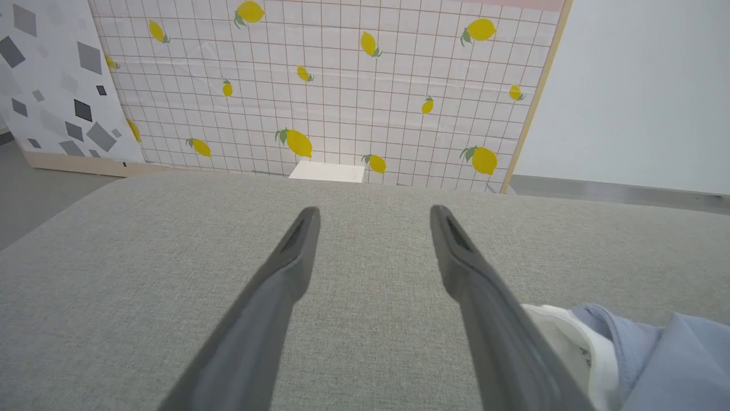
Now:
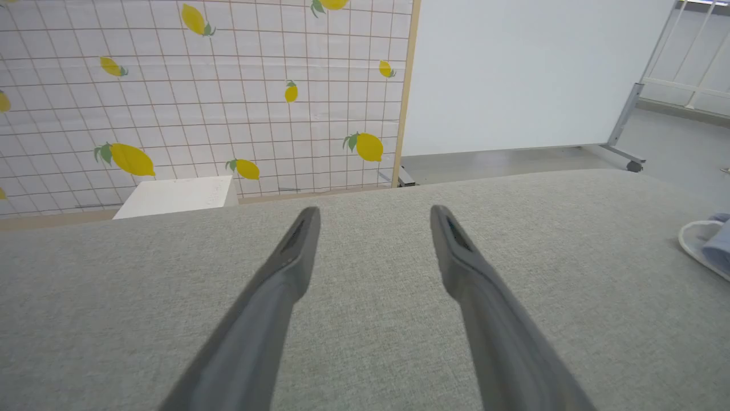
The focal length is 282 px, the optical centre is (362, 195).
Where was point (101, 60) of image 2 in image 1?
[297, 68]
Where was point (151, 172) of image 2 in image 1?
[309, 155]
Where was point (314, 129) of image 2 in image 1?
[438, 139]
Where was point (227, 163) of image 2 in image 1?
[363, 156]
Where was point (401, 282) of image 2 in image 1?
[533, 248]
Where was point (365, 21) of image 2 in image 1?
[505, 51]
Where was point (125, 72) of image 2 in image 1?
[312, 78]
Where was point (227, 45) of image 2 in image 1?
[387, 65]
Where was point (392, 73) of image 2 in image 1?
[521, 97]
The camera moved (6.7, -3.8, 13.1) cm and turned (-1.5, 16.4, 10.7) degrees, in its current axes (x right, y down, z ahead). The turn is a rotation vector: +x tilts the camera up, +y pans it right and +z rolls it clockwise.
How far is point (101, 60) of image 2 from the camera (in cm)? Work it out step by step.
Match in image 1: (297, 68)
Lens distortion: too large to triangulate
Depth ~ 50.8 cm
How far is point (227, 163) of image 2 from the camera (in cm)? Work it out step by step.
Match in image 1: (363, 156)
Lens distortion: small
Corrected for the turn = (363, 156) rotated by (1.5, -16.4, -10.7) degrees = (272, 155)
Shift in x = 272 - 227 = 45 px
Pixels from centre = 272 - 362 = -90 px
Depth = (focal length * move right - pixels from centre * move ahead) / shift = (282 * 6.7 - (-90) * 13.1) / 45 = (1889.4 - (-1179)) / 45 = 3068.4 / 45 = 68.2 cm
